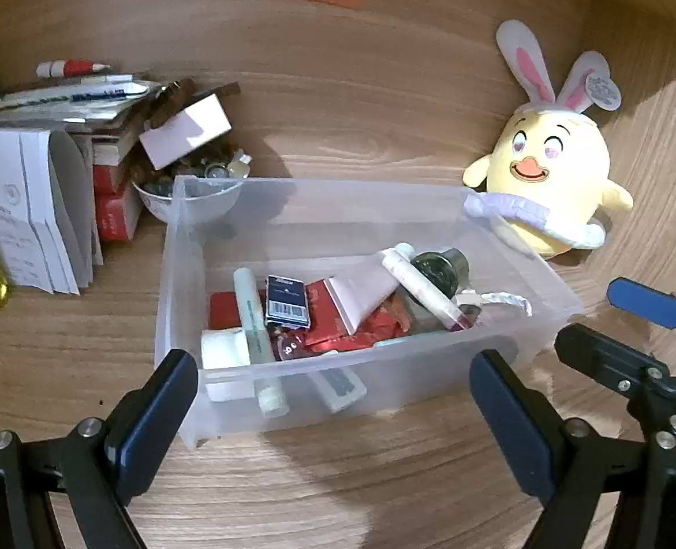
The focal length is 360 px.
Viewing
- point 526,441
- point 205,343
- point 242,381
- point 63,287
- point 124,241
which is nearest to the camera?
point 526,441

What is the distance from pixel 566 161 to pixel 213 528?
1.368ft

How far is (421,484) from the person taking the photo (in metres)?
0.175

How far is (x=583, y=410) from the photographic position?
0.226m

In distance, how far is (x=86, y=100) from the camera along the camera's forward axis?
175 mm

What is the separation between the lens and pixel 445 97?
0.363 m

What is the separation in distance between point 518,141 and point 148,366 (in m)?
0.409

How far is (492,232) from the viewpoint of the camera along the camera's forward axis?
0.952 feet

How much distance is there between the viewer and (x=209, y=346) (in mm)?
174

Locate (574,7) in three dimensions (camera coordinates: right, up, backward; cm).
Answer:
(31.9, 34.7, -28.8)

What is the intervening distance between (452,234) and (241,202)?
207 mm

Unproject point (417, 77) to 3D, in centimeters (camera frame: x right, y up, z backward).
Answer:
(8.8, 21.5, -33.9)

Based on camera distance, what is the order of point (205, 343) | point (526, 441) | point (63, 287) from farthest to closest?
point (63, 287) → point (205, 343) → point (526, 441)

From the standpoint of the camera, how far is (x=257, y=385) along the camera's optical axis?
14.0cm

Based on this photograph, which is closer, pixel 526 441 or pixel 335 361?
pixel 526 441

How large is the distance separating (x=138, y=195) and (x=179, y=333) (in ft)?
0.647

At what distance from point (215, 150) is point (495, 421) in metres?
0.313

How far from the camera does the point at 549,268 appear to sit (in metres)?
0.233

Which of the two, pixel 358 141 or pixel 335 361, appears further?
pixel 358 141

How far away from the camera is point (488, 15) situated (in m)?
0.297

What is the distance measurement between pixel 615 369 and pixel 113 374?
26.4cm

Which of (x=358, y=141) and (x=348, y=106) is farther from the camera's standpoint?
(x=358, y=141)

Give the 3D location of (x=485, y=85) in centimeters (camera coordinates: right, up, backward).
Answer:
(18.0, 22.6, -36.0)
